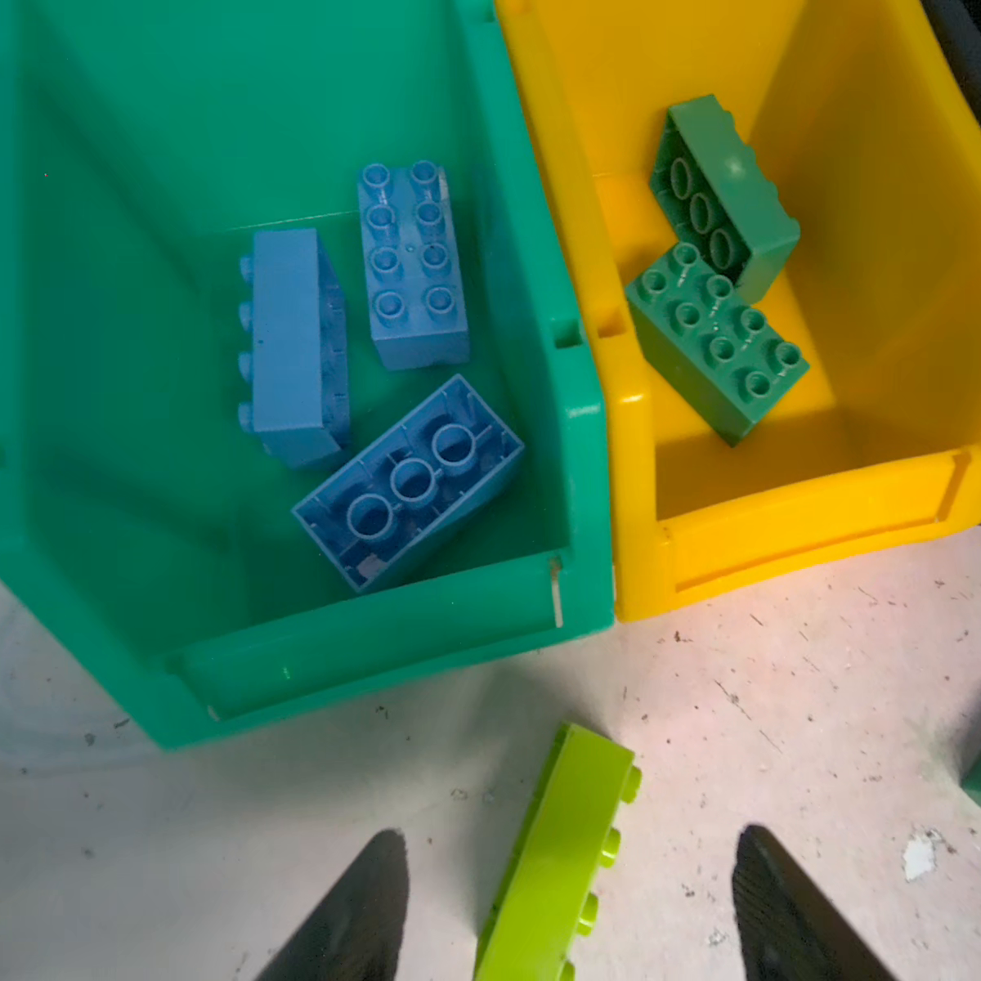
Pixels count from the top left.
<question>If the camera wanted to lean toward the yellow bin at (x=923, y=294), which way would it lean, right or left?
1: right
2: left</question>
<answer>1: right</answer>
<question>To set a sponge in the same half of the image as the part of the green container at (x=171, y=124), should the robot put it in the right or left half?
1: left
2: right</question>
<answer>1: left</answer>
